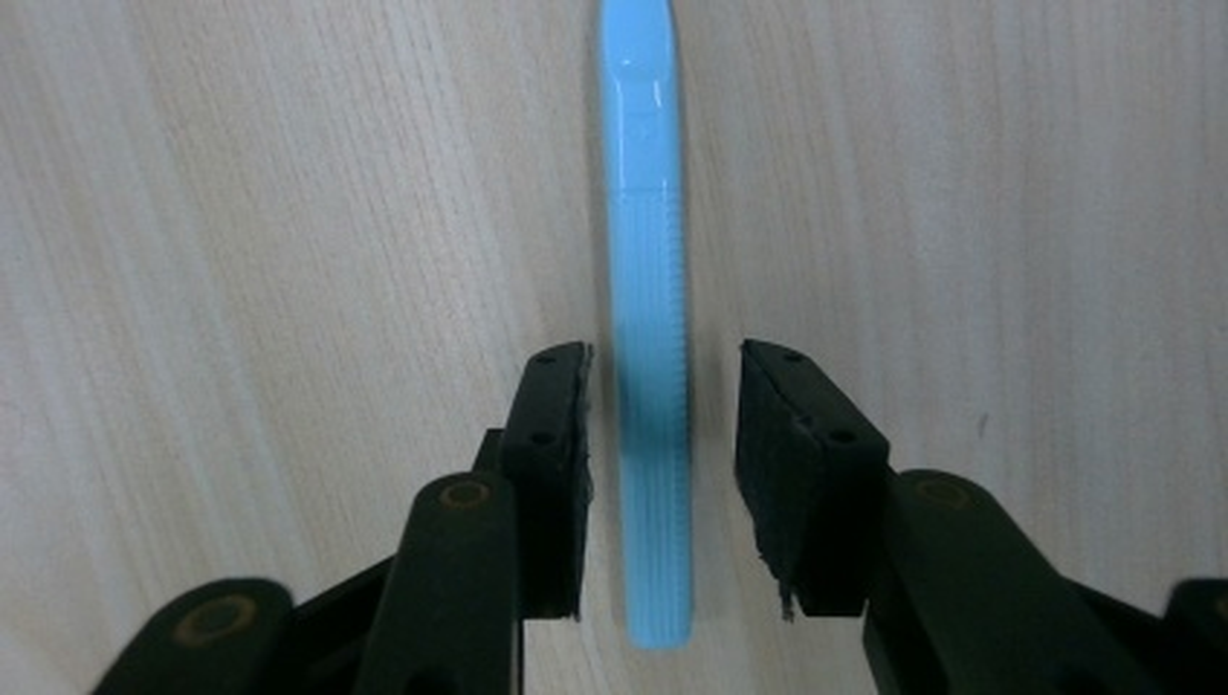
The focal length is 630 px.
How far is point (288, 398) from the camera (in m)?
0.118
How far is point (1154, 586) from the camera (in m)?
0.122
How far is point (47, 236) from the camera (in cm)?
11.3
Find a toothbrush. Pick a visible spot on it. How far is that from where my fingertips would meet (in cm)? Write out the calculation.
Where the fingertips would meet: pixel (667, 389), depth ≈ 11.4 cm
Toothbrush: pixel (638, 62), depth ≈ 9.9 cm
Ahead = object depth − fingertip depth = 9.9 − 11.4 = -1.5 cm
Right of the fingertips ≈ -0.6 cm
Down from the fingertips ≈ -5.3 cm
Straight-line distance = √(ahead² + right² + down²) = √((-1.5)² + (-0.6)² + (-5.3)²) = 5.5 cm
